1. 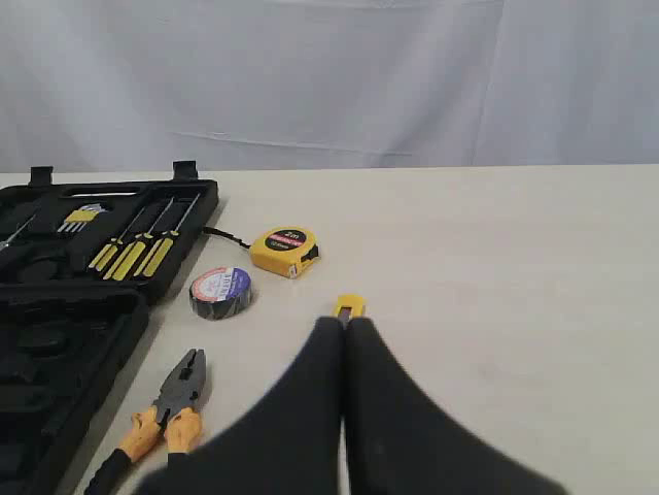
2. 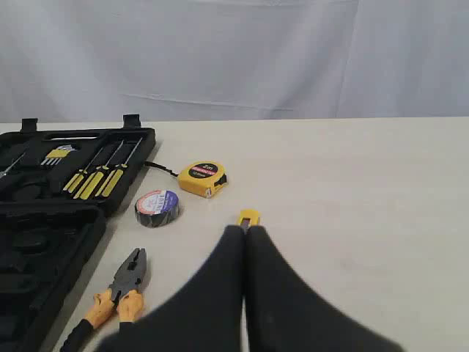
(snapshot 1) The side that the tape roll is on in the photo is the left.
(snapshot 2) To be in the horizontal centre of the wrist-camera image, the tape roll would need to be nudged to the right.
